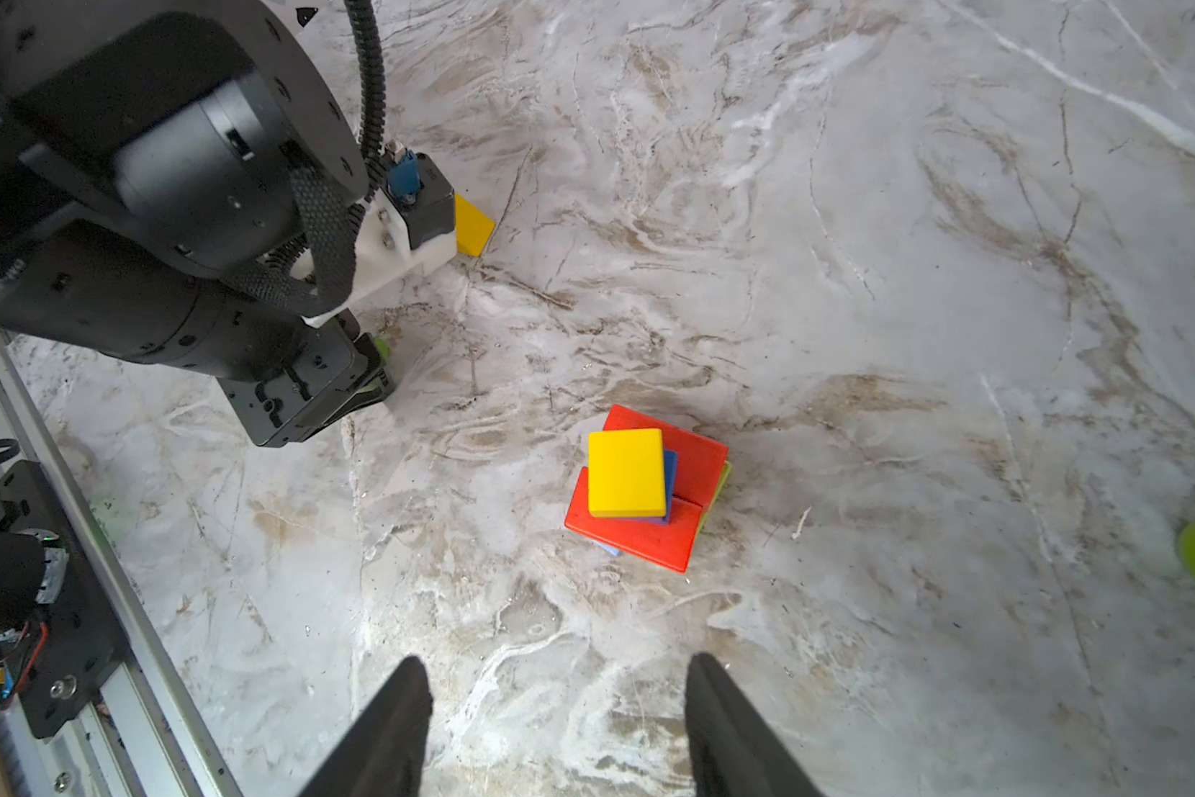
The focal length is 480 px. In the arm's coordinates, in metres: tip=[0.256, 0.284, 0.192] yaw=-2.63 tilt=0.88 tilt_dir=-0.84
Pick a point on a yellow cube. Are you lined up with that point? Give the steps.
Yellow cube: pixel (628, 493)
Where the gripper would land if it went straight down: (638, 638)
Offset right in the image ≈ 0.008 m (measured parallel to the ground, though from here the point appears left of the landing spot)
Offset up in the image ≈ 0.052 m
Image right, in the arm's axes = (cos(yaw), sin(yaw)) = (cos(-2.63), sin(-2.63)) = (-0.872, -0.490)
Image up, in the arm's axes = (-sin(yaw), cos(yaw)) = (0.490, -0.872)
Move = offset right · image right + offset up · image up = 0.008 · (-0.872, -0.490) + 0.052 · (0.490, -0.872) = (0.019, -0.049) m
New position = tip + move = (0.256, 0.284) + (0.019, -0.049) = (0.275, 0.235) m
Length of the move = √(0.019² + (-0.049)²) = 0.053 m
Lined up (within 0.02 m)? 0.053 ≥ 0.02, so no
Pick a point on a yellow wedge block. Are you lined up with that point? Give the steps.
Yellow wedge block: pixel (474, 226)
Where the gripper would land if it went straight down: (638, 638)
Offset right in the image ≈ -0.099 m
Offset up in the image ≈ 0.255 m
Image right, in the arm's axes = (cos(yaw), sin(yaw)) = (cos(-2.63), sin(-2.63)) = (-0.872, -0.490)
Image up, in the arm's axes = (-sin(yaw), cos(yaw)) = (0.490, -0.872)
Move = offset right · image right + offset up · image up = -0.099 · (-0.872, -0.490) + 0.255 · (0.490, -0.872) = (0.211, -0.174) m
New position = tip + move = (0.256, 0.284) + (0.211, -0.174) = (0.467, 0.110) m
Length of the move = √(0.211² + (-0.174)²) = 0.273 m
Lined up (within 0.02 m)? 0.273 ≥ 0.02, so no
